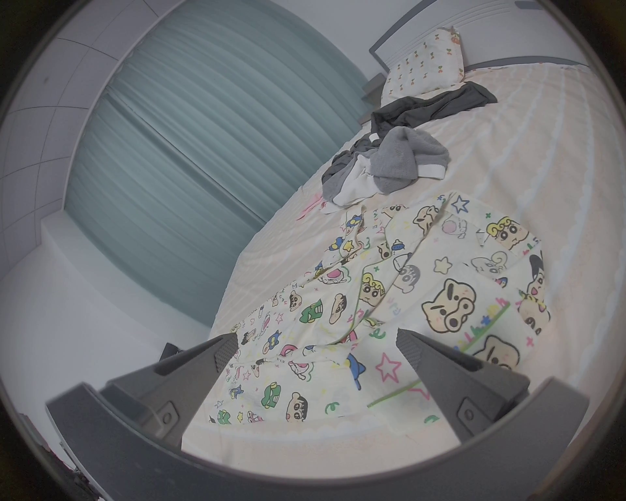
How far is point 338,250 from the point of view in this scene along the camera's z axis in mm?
322

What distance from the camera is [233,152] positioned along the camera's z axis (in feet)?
4.006

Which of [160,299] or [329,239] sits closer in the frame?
[329,239]

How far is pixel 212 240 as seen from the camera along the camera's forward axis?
1.517 m

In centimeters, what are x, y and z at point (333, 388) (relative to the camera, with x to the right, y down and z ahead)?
(2.4, 16.2, 16.5)

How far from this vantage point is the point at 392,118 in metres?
0.443

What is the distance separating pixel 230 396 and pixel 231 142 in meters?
1.601

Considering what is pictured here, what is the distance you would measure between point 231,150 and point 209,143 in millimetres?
213

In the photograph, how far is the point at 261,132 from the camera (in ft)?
3.938

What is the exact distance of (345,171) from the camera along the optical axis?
1.392 feet

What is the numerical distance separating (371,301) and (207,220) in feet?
5.446

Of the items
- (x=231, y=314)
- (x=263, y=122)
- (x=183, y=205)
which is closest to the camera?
(x=231, y=314)

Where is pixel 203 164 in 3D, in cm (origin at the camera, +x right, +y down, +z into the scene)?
(-94.0, -73.9, 120.2)

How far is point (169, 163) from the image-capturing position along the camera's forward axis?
1112 millimetres

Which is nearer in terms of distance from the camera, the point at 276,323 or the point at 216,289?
the point at 276,323

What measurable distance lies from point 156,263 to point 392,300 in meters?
2.224

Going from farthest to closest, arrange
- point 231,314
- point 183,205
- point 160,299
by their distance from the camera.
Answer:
point 160,299
point 183,205
point 231,314

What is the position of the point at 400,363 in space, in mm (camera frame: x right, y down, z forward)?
(79, 101, 125)

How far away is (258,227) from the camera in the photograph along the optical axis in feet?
5.078

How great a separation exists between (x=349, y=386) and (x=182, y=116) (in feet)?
6.283

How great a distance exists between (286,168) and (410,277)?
143.6 cm

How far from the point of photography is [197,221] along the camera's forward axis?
4.623 feet

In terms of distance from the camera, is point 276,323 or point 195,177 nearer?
point 276,323
